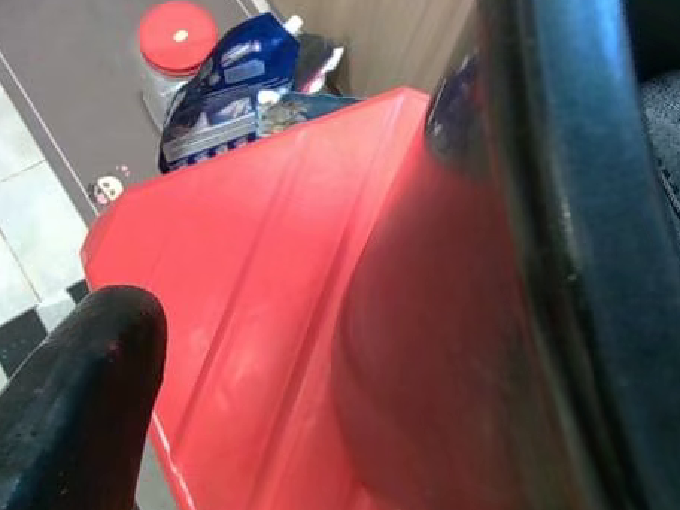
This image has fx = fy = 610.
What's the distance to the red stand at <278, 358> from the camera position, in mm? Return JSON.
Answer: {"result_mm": 330}
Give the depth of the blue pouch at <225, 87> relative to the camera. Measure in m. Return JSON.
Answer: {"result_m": 0.791}
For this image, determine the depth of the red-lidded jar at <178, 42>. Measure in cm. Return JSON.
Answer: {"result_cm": 81.8}
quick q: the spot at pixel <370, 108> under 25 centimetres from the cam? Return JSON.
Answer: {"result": false}
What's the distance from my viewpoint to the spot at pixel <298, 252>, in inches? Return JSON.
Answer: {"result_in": 13.9}
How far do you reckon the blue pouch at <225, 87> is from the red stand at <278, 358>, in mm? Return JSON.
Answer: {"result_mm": 550}
